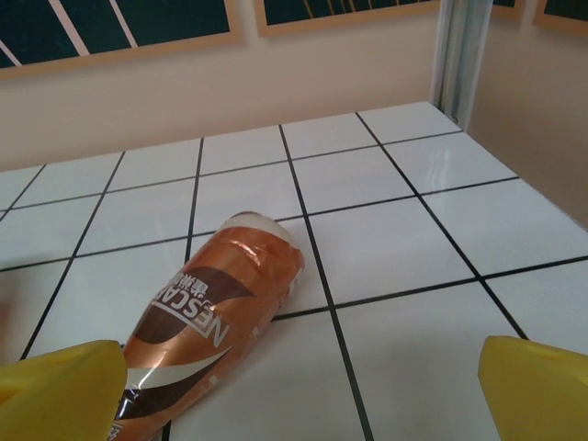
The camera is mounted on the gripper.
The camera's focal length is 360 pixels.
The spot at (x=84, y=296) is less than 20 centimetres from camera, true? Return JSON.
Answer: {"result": false}
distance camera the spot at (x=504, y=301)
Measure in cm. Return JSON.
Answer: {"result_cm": 22.0}
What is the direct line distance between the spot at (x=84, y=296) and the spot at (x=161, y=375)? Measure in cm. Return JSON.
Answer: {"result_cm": 13.9}
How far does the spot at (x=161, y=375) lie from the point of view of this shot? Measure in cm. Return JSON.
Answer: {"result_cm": 16.3}
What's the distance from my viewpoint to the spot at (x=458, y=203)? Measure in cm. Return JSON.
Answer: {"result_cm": 29.9}
